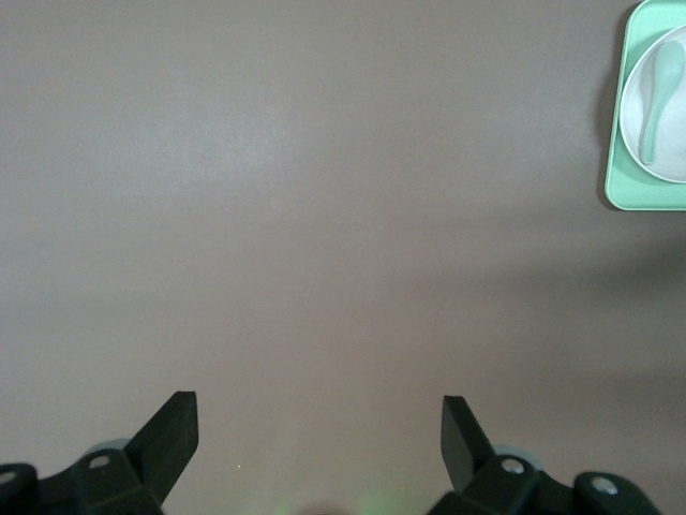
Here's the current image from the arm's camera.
Q1. How far off is the spot at pixel (379, 167) from whoever took this picture?
A1. The distance between the lens and the spot at pixel (379, 167) is 57.8 centimetres.

Q2. How far off is the spot at pixel (657, 379) from whoever took this picture?
A2. The distance between the lens and the spot at pixel (657, 379) is 62.5 centimetres.

Q3. How far off is the spot at pixel (311, 72) from whoever took this picture?
A3. The distance between the lens and the spot at pixel (311, 72) is 55.6 centimetres.

Q4. How far off is the spot at pixel (620, 233) from whoever took this picture?
A4. The distance between the lens and the spot at pixel (620, 233) is 58.5 centimetres.

Q5. How far off is the spot at pixel (625, 483) from whoever took this picture?
A5. The distance between the lens and the spot at pixel (625, 483) is 9.7 centimetres.

Q6. How far off is the spot at pixel (191, 253) from whoever took this picture?
A6. The distance between the lens and the spot at pixel (191, 253) is 60.9 centimetres.

Q7. How far away from the viewer does the spot at pixel (570, 29) sit?
A7. As far as I can tell, the spot at pixel (570, 29) is 53.7 centimetres from the camera.

Q8. distance the spot at pixel (570, 29) and the spot at pixel (620, 233)
A8. The segment joining the spot at pixel (570, 29) and the spot at pixel (620, 233) has a length of 28.4 centimetres.

